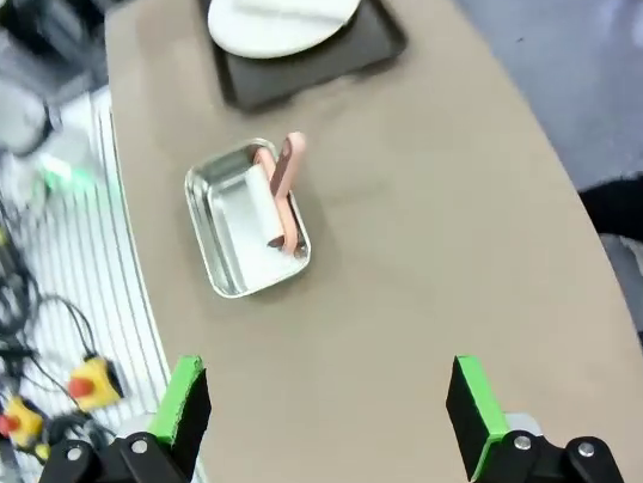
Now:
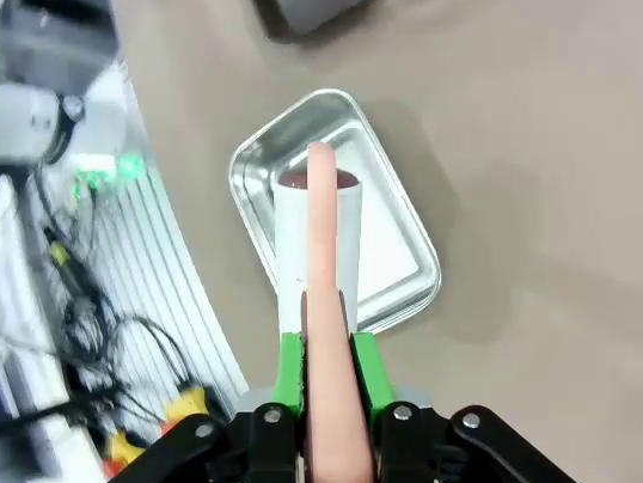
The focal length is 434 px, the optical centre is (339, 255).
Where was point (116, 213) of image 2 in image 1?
[60, 211]
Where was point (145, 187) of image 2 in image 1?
[91, 195]
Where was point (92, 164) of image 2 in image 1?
[54, 167]
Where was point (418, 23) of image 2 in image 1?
[318, 114]
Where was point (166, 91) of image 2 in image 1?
[141, 121]
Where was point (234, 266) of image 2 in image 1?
[166, 248]
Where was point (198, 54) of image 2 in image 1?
[171, 102]
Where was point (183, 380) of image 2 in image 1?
[90, 352]
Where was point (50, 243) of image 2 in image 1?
out of view
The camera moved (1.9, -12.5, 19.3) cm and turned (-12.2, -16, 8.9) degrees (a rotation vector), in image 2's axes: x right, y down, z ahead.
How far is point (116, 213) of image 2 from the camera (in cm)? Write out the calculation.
Match in image 1: (60, 211)
Lens distortion: too large to triangulate
Estimated depth ~ 70.8 cm
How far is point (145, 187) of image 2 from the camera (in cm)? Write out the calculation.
Match in image 1: (91, 195)
Lens distortion: too large to triangulate
Estimated depth ~ 67.4 cm
